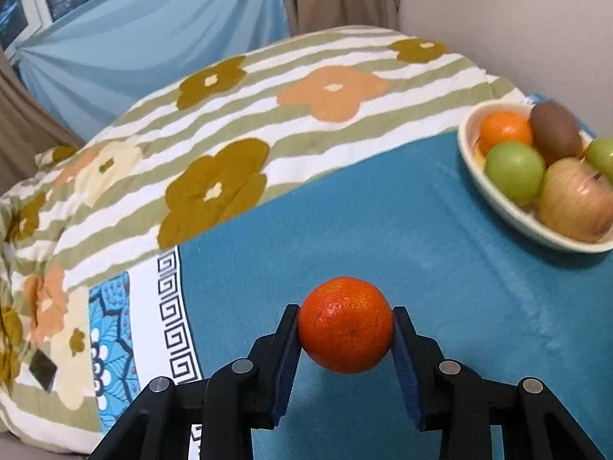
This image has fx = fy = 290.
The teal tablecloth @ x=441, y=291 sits nineteen centimetres from the camera.
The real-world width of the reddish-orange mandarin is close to three centimetres.
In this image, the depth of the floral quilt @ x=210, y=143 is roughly fifty-nine centimetres.
